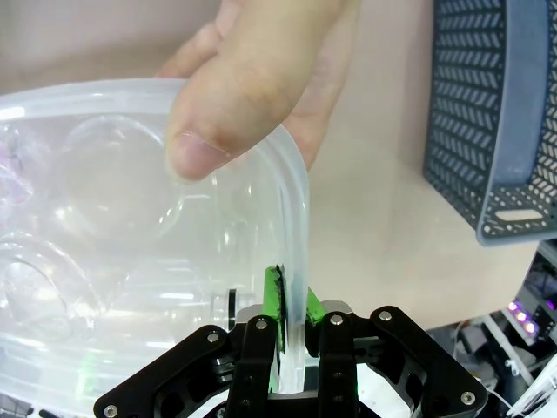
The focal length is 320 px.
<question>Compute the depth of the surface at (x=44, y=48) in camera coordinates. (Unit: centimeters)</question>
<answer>22.8 cm</answer>
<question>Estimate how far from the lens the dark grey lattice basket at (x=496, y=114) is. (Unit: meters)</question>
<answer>0.198 m</answer>
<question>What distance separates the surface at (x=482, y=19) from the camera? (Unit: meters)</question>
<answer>0.189 m</answer>
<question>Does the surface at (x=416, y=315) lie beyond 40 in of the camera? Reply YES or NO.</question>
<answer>NO</answer>
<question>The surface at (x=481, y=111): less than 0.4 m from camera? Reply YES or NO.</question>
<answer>YES</answer>
